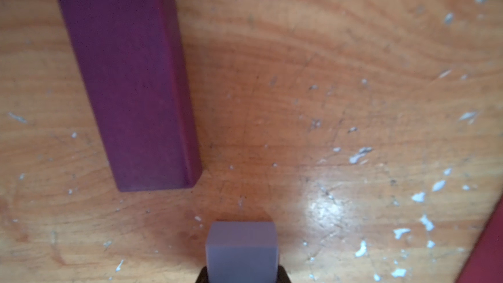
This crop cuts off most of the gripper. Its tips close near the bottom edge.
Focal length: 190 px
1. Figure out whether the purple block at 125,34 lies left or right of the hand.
Left.
